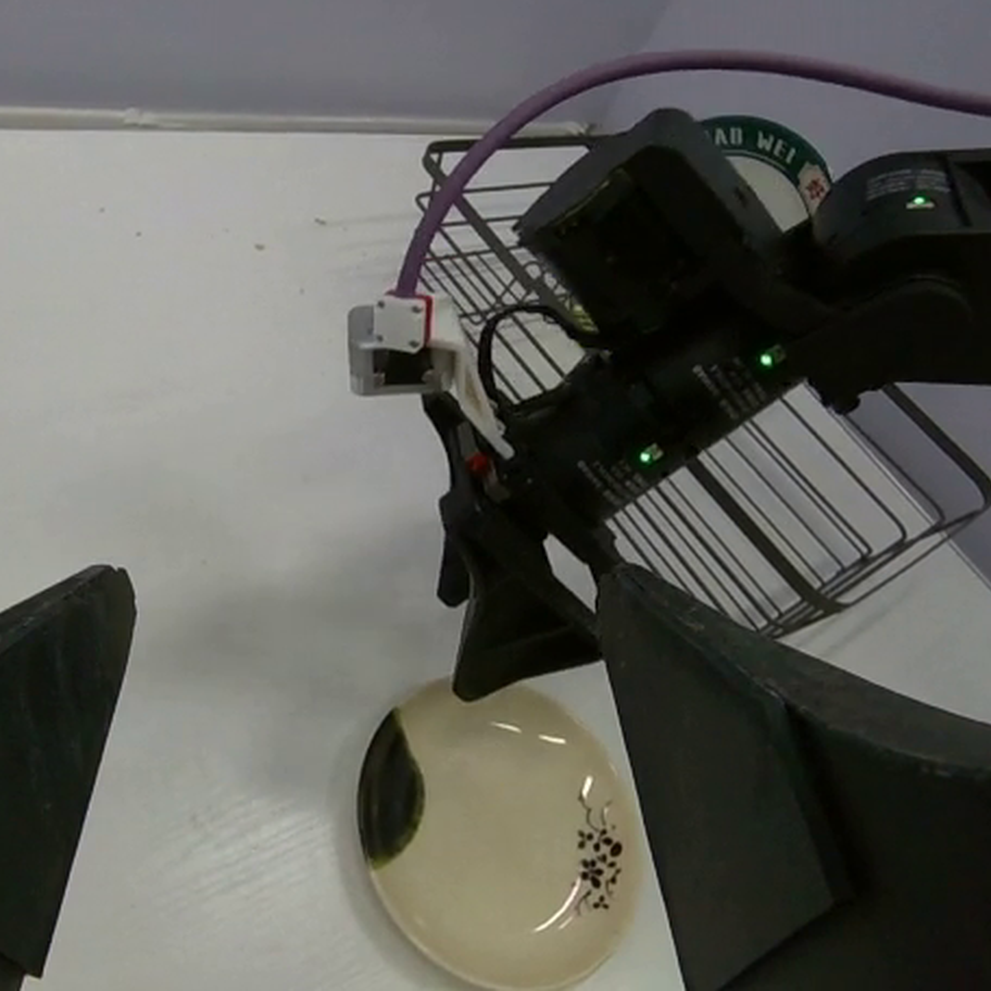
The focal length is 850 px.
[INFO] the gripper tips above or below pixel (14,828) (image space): above
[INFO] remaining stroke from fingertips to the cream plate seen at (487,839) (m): 0.043
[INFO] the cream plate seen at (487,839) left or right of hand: right
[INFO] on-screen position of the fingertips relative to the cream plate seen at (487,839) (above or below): above
